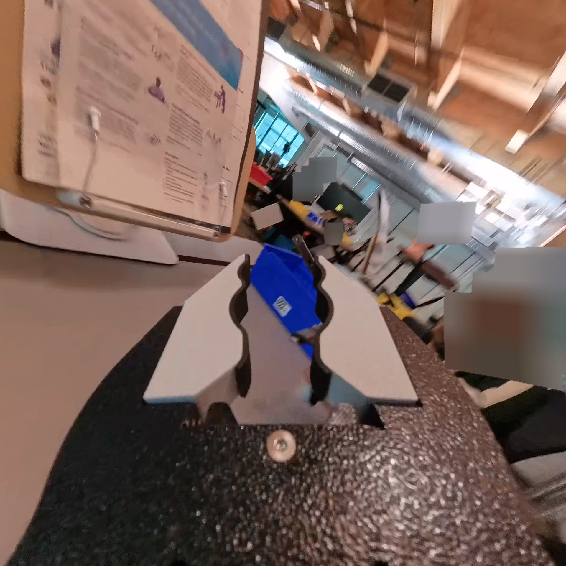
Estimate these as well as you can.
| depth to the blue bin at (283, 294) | 545mm |
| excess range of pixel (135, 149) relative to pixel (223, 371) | 217mm |
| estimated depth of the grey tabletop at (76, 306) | 270mm |
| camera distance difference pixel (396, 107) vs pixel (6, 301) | 3019mm |
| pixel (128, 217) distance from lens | 283mm |
